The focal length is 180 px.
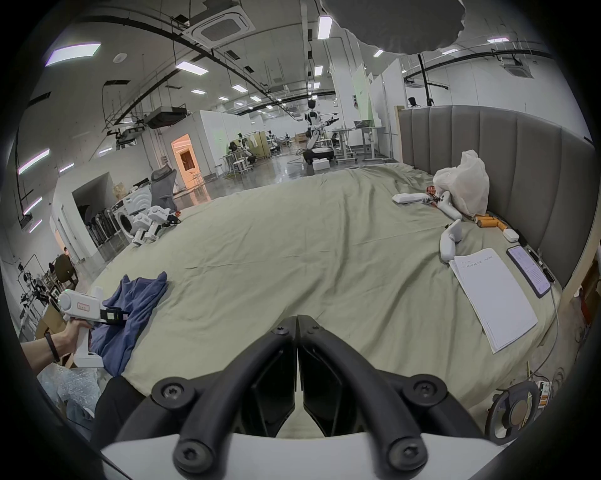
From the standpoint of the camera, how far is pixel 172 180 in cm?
176.9

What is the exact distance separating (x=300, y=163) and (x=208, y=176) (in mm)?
4090

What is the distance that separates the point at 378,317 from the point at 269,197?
756mm

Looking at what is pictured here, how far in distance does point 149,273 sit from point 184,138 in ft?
25.310

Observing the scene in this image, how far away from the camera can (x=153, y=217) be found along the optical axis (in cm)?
80.5

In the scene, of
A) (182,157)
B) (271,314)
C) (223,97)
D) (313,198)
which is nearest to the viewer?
(271,314)

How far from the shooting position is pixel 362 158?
12.036 ft

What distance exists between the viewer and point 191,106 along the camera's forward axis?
196.01 inches

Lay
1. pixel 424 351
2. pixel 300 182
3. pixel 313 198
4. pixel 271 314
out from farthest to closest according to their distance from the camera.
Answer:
pixel 300 182
pixel 313 198
pixel 271 314
pixel 424 351

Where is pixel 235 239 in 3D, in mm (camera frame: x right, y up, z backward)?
(-216, 3, -562)

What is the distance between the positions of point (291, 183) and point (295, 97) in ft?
22.659

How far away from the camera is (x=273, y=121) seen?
19.595ft

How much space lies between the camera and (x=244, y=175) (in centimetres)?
482.3

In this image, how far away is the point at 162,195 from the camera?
1.755 m

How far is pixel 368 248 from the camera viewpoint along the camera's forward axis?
388 millimetres

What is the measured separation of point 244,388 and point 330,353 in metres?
0.038

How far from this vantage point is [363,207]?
1.814ft

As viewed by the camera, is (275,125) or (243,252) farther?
(275,125)

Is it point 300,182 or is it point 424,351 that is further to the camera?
point 300,182

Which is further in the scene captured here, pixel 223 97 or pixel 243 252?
pixel 223 97

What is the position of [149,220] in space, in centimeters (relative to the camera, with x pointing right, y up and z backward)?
(-100.3, 13.0, -89.8)

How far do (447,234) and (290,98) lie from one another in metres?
7.481

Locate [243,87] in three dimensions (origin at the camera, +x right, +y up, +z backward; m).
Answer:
(-2.240, 6.010, -5.068)
